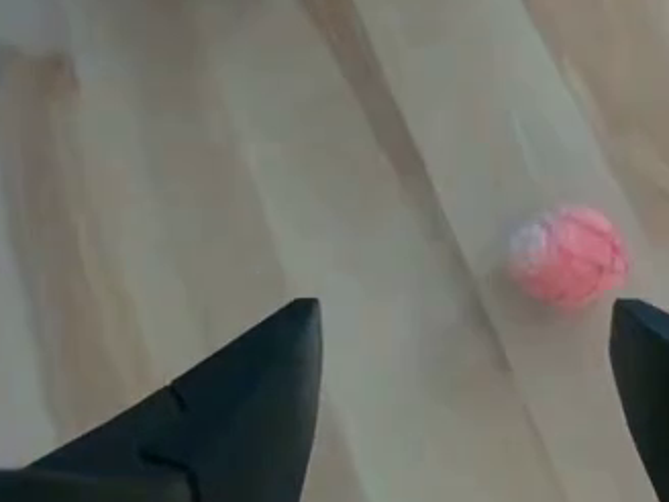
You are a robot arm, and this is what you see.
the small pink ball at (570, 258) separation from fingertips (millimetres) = 51
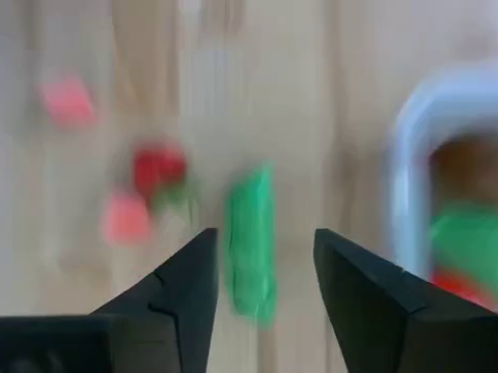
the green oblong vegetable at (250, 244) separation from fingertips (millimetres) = 80
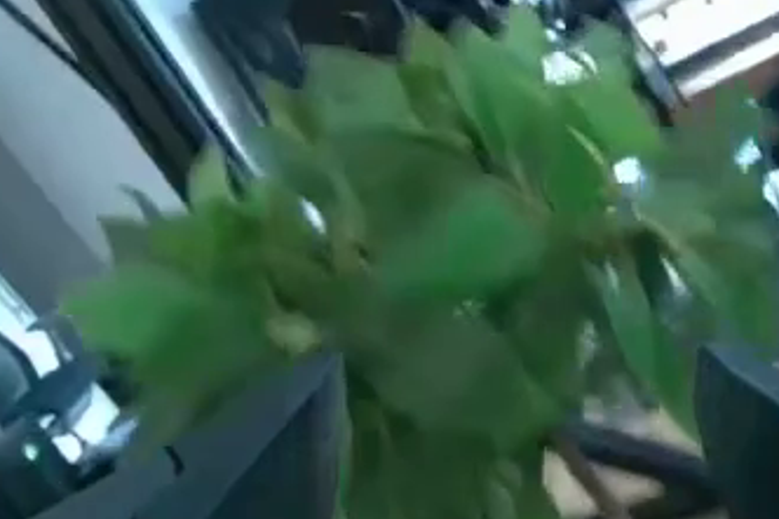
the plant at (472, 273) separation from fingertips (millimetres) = 108
